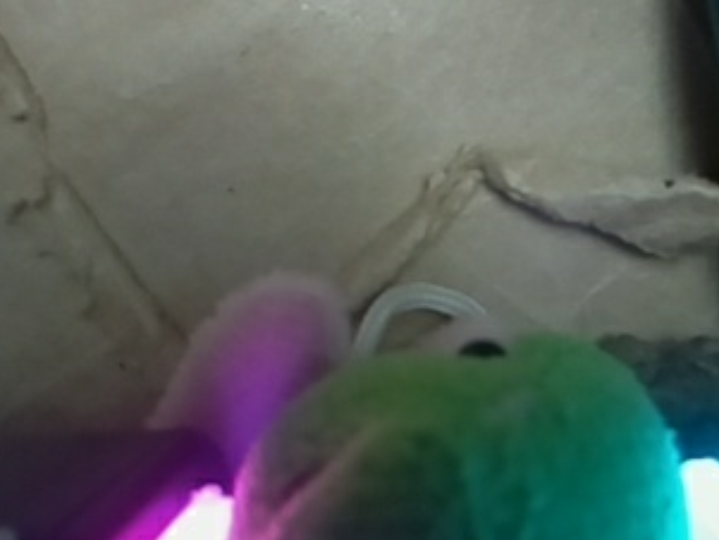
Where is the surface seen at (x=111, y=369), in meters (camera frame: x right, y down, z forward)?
(-0.025, 0.010, 0.082)

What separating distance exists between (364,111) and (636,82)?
0.096 feet

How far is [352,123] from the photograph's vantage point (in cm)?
7.9

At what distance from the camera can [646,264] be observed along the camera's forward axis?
84 millimetres

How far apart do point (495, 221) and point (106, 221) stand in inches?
1.54

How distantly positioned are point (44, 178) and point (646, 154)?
6.2 centimetres

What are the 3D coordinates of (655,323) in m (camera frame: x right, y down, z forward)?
(0.033, 0.006, 0.086)

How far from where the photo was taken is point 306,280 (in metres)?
0.082

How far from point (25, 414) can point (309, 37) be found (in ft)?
0.155

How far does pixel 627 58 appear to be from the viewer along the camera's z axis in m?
0.080

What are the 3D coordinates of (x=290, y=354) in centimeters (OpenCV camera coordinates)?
(-0.7, 0.8, 8.0)

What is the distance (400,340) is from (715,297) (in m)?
0.036

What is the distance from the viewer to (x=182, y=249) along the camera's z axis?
8.0cm

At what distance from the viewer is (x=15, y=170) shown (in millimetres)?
77

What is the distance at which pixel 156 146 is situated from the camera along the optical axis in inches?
3.07

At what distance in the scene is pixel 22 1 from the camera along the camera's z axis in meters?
0.074

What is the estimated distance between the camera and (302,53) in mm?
77

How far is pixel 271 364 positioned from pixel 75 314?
0.79 inches
